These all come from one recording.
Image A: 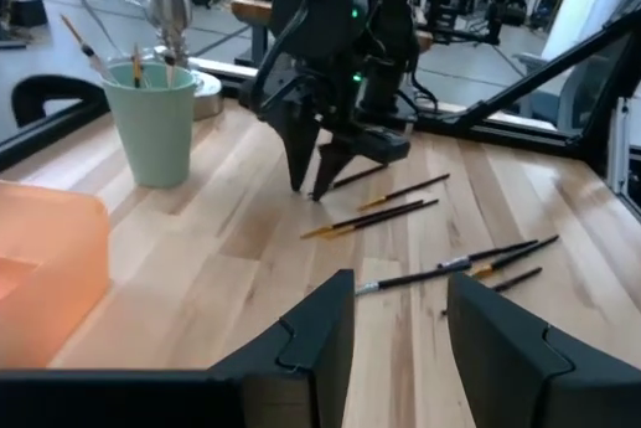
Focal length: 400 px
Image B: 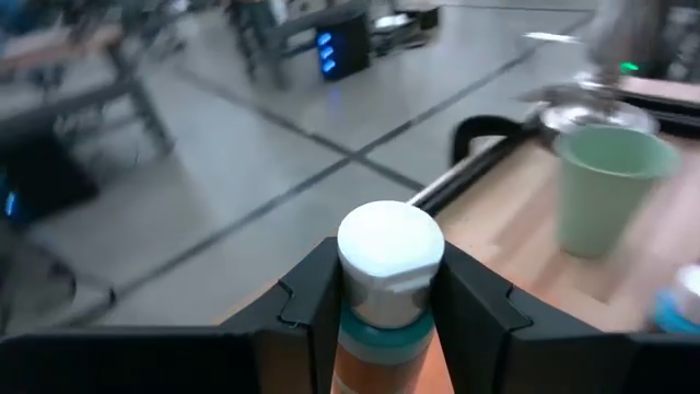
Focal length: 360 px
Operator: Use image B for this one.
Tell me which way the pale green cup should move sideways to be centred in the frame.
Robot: Left
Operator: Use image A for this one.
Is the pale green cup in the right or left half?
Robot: Left
